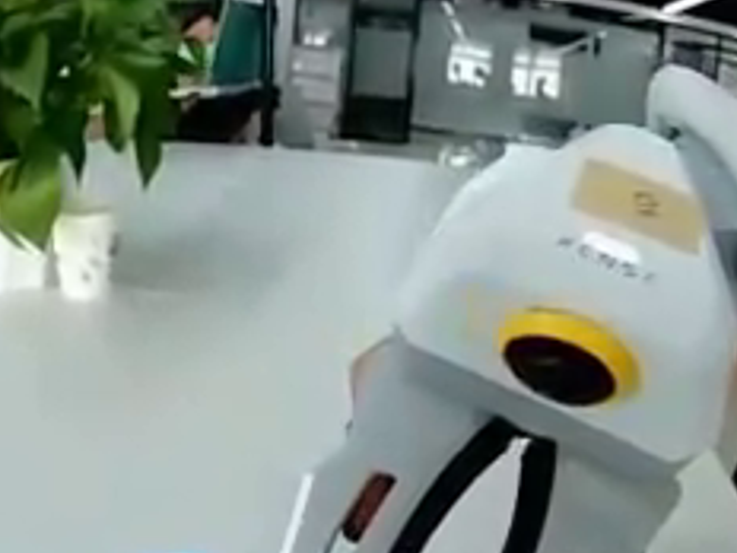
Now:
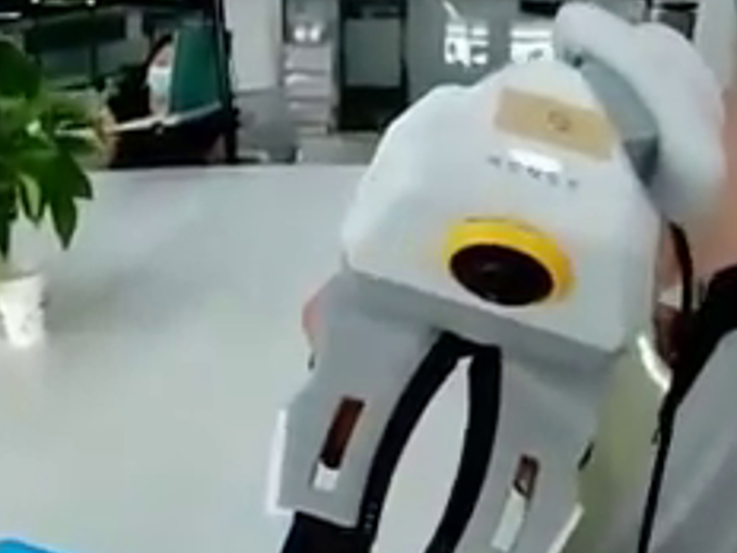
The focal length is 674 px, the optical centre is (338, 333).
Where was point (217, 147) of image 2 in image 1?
[250, 128]
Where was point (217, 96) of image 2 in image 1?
[258, 74]
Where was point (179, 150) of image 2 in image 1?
[201, 129]
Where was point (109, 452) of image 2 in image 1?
[235, 434]
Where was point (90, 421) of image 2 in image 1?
[197, 392]
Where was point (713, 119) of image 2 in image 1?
moved
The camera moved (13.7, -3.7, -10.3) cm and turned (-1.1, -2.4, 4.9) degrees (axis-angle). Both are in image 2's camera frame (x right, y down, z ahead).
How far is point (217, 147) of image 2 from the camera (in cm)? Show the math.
Match in image 1: (250, 128)
Lens distortion: too large to triangulate
Depth ≈ 188.2 cm
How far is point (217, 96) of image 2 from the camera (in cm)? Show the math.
Match in image 1: (258, 74)
Lens distortion: too large to triangulate
Depth ≈ 178.3 cm
